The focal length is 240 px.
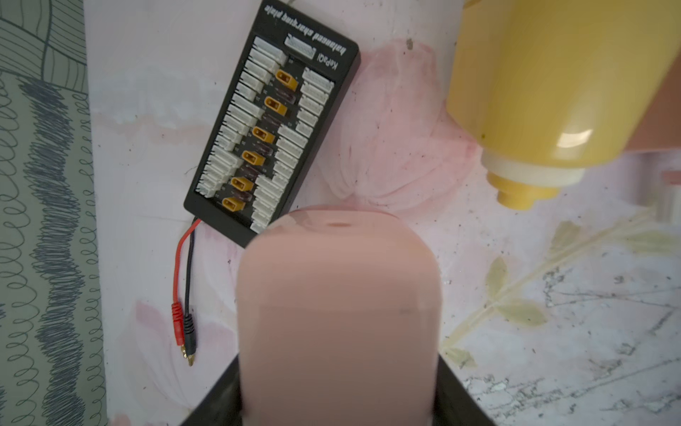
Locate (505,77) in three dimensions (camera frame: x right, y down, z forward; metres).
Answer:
(0.057, -0.041, 0.081)

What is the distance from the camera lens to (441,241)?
6.32 inches

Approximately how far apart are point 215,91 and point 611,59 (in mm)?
202

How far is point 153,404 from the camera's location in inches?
8.94

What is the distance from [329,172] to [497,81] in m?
0.106

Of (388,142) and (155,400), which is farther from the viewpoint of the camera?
(155,400)

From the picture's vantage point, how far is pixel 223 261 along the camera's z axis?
19.3 cm

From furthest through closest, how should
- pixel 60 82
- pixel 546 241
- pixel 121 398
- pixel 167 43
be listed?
pixel 121 398 → pixel 60 82 → pixel 167 43 → pixel 546 241

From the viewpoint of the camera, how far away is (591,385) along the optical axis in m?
0.154

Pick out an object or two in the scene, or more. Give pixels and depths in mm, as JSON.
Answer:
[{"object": "black charging board", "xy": [272, 125], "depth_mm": 153}]

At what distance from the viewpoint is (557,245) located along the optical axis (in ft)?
0.487

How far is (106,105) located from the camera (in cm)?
19.6

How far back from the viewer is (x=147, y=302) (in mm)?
212

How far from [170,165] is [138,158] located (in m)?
0.031

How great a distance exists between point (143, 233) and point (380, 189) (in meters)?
0.201

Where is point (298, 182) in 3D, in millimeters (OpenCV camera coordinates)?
(-25, -15, 160)

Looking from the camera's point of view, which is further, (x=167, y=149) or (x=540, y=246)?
(x=167, y=149)

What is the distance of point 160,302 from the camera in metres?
0.209
